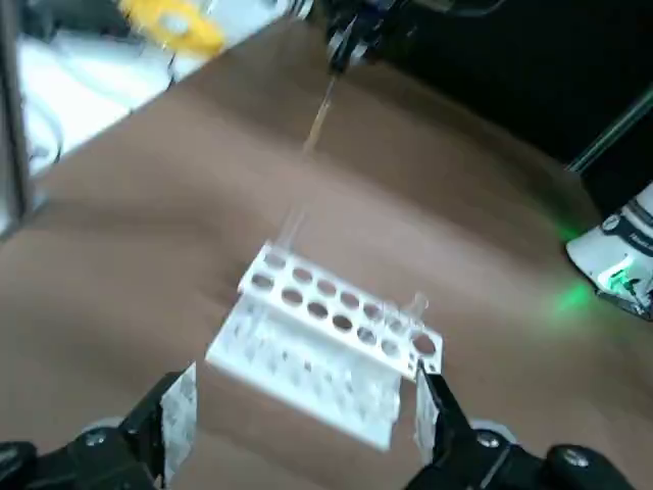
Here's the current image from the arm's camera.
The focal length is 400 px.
Operator: Which is the closer of the two, the spot at (574, 105) or the spot at (348, 204)? Return JSON.
Robot: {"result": "spot at (348, 204)"}
Operator: Which is the closer of the two, the spot at (479, 475) or the spot at (349, 259)? Return JSON.
Robot: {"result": "spot at (479, 475)"}
Operator: Which is the closer of the two, the spot at (608, 284) or the spot at (123, 106)? Return JSON.
Robot: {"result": "spot at (123, 106)"}
Operator: If I drew a straight line from the spot at (460, 338) to the spot at (123, 106), how long would it be? Answer in mm. Return JSON.
Robot: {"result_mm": 649}
